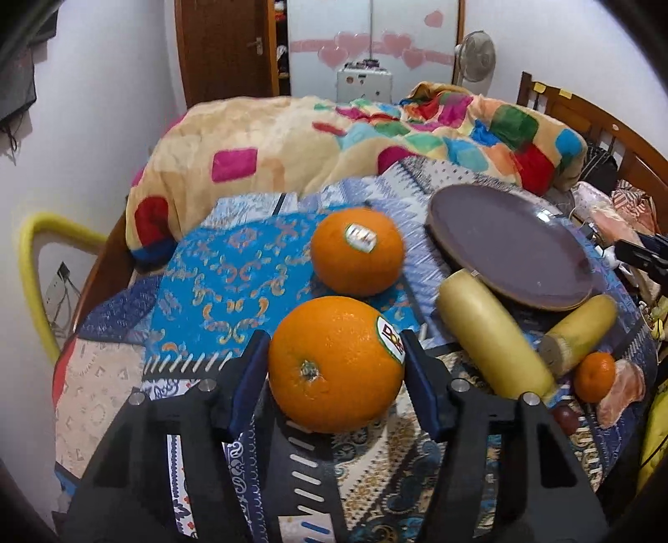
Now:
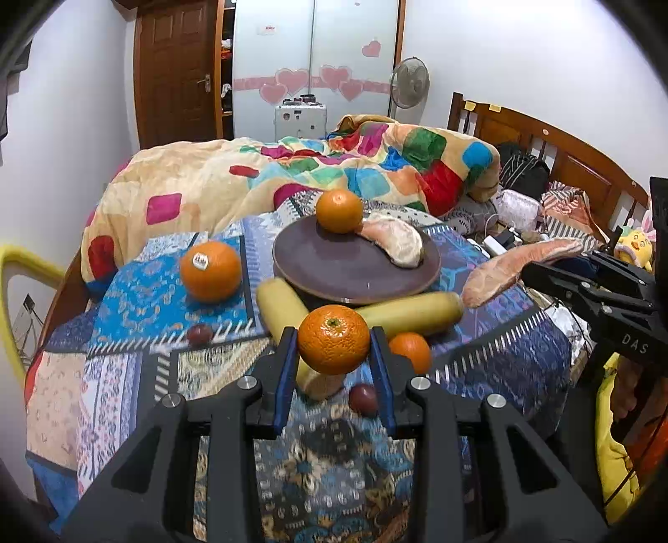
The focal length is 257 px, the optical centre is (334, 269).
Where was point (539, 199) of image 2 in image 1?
[610, 196]
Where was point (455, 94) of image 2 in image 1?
[524, 74]
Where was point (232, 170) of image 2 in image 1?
[315, 126]
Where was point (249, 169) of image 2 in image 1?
[332, 127]
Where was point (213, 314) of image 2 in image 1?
hidden
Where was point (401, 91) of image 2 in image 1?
[469, 64]
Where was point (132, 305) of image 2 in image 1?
[217, 294]
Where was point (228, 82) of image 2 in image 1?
[284, 44]
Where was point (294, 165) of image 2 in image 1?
[382, 127]
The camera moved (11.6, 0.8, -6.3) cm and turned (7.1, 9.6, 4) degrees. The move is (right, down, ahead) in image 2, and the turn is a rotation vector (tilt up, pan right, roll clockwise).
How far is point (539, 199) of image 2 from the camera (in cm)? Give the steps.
In image 1: (610, 196)
Lens distortion: too large to triangulate
Depth by eye ~ 83.8 cm
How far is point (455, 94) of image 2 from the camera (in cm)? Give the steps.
In image 1: (524, 74)
Lens distortion: too large to triangulate
Depth by eye ~ 130.3 cm
